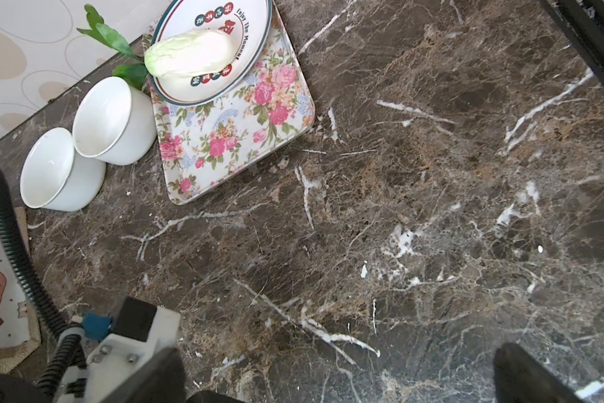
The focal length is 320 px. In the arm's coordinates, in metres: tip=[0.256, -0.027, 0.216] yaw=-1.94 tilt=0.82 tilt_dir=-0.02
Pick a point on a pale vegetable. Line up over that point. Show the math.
Pale vegetable: at (198, 51)
Spot straight below the gripper: (423, 313)
Error right in the image ≈ -0.242 m
Error up in the image ≈ 0.273 m
Image right, in the arm's axes = (cos(yaw), sin(yaw)) = (cos(-1.94), sin(-1.94)) = (-0.361, -0.933)
Image up, in the arm's axes = (-sin(yaw), cos(yaw)) = (0.933, -0.361)
Move = error right · image right + error up · image up = -0.242 · (-0.361, -0.933) + 0.273 · (0.933, -0.361) = (0.342, 0.127) m
Target = tip + move = (0.256, -0.027) + (0.342, 0.127) = (0.598, 0.100) m
Length of the move = √(0.342² + 0.127²) = 0.365 m
Lined up to begin with (within 0.02 m)? 0.365 ≥ 0.02, so no
